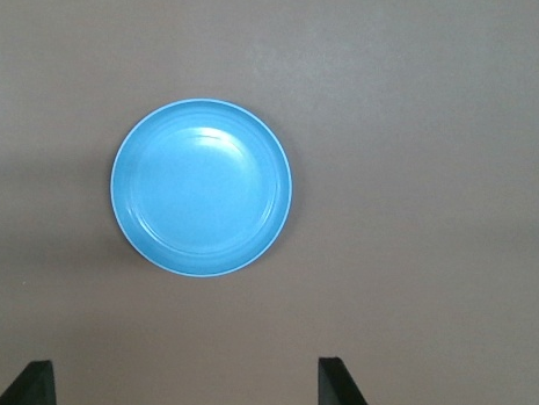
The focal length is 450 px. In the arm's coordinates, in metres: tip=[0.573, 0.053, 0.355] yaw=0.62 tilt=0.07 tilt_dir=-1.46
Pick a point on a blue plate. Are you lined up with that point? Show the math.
Blue plate: at (203, 176)
Where the gripper would land: (215, 198)
Error right in the image ~ -0.013 m
Error up in the image ~ 0.025 m
Image right, in the arm's axes = (cos(yaw), sin(yaw)) = (cos(0.62), sin(0.62)) = (0.814, 0.581)
Image up, in the arm's axes = (-sin(yaw), cos(yaw)) = (-0.581, 0.814)
Move = error right * image right + error up * image up = -0.013 * (0.814, 0.581) + 0.025 * (-0.581, 0.814) = (-0.025, 0.013) m
Goal = tip + move = (0.573, 0.053) + (-0.025, 0.013) = (0.548, 0.066) m
Distance to move = sqrt((-0.025)**2 + 0.013**2) = 0.028 m
Lined up (within 0.02 m)? 0.028 >= 0.02, so no
